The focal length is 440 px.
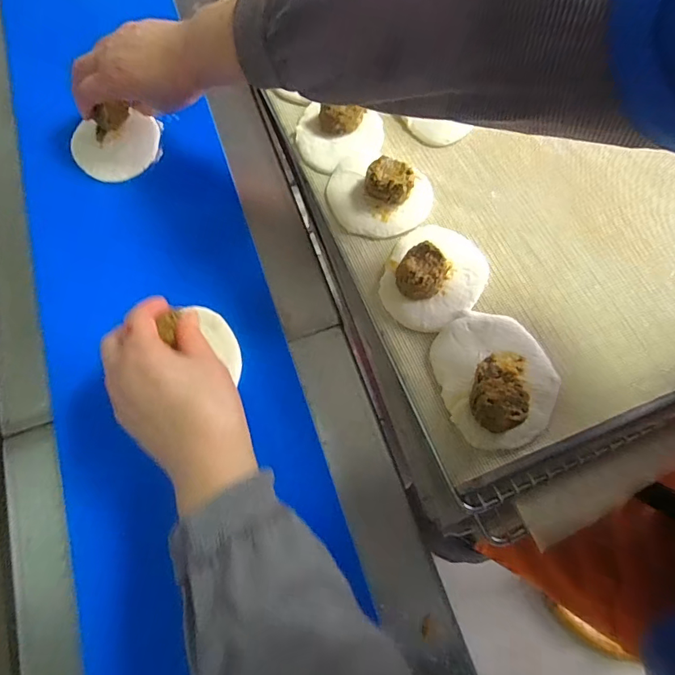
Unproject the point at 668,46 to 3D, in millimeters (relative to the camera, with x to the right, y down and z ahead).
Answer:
(138, -121, 184)

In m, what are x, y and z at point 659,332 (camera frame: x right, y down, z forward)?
(0.265, -0.004, 0.363)

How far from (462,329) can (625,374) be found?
131 millimetres

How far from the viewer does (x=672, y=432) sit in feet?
1.129

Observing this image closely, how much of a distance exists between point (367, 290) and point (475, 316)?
0.298 ft

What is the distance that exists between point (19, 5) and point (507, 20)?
657 millimetres

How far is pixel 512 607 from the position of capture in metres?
1.086

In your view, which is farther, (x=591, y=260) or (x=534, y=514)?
(x=591, y=260)

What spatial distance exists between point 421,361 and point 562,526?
15.8 cm

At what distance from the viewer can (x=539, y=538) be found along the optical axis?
0.320 meters

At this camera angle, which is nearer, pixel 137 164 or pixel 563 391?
pixel 563 391

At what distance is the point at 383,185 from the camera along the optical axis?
14.91 inches

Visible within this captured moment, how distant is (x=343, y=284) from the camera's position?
15.76 inches

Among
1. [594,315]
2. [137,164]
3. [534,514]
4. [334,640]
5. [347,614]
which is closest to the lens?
[334,640]

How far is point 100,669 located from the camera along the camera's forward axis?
333mm

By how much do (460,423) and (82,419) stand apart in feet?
1.070

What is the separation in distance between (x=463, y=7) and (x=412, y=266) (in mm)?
167

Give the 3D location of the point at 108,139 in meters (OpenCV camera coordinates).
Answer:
(-0.238, -0.205, 0.457)

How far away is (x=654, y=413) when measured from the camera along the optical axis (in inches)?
13.32

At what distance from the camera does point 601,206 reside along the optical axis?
1.324ft

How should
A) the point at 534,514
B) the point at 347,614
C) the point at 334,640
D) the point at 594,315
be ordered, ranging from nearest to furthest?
the point at 334,640 < the point at 347,614 < the point at 534,514 < the point at 594,315

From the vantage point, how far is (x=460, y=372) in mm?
342

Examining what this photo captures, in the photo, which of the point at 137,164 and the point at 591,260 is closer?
the point at 591,260
